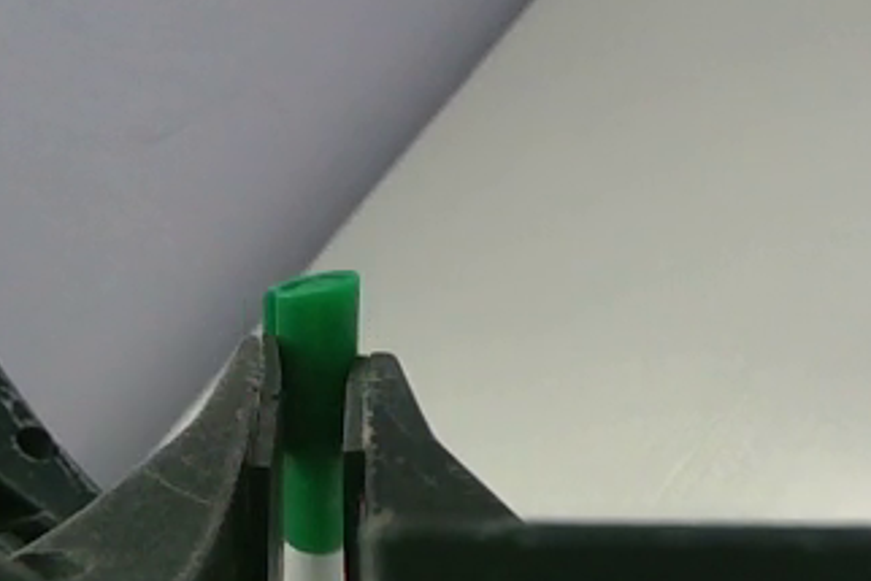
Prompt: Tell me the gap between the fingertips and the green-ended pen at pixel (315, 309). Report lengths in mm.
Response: 12 millimetres

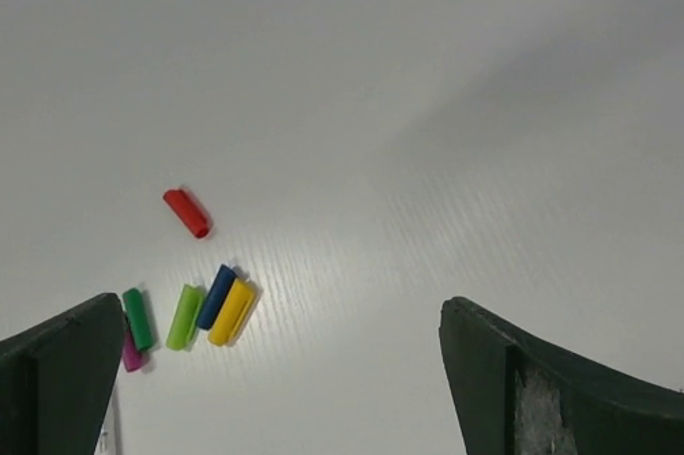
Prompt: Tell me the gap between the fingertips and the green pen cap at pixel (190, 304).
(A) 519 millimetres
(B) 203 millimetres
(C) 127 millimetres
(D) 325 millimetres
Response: B

